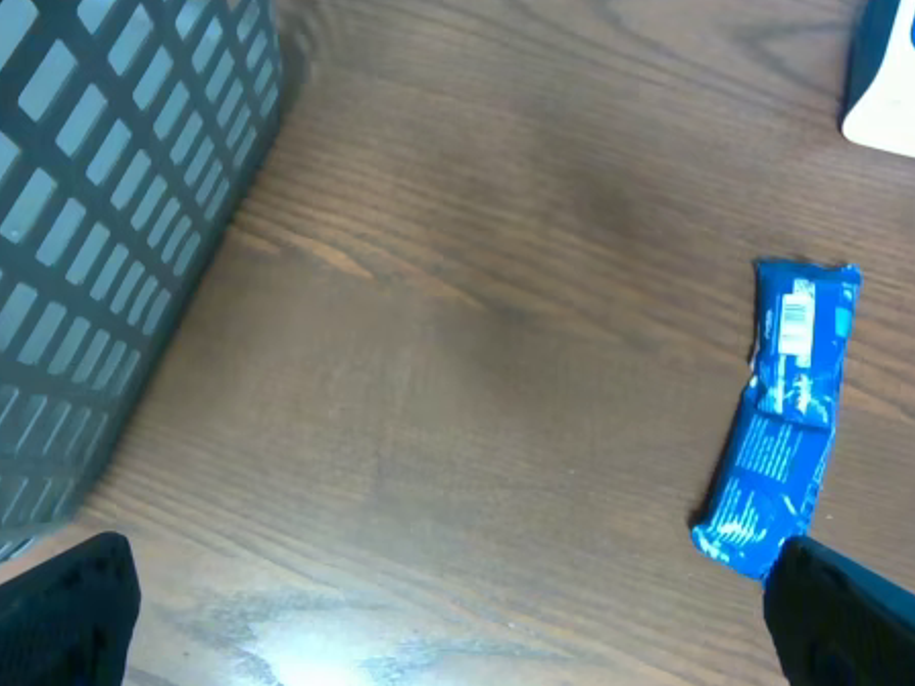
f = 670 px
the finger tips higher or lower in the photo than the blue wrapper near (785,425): lower
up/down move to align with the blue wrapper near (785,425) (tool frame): down by 13.8 centimetres
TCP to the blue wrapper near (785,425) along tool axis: 24.5 centimetres
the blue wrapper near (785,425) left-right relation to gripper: right
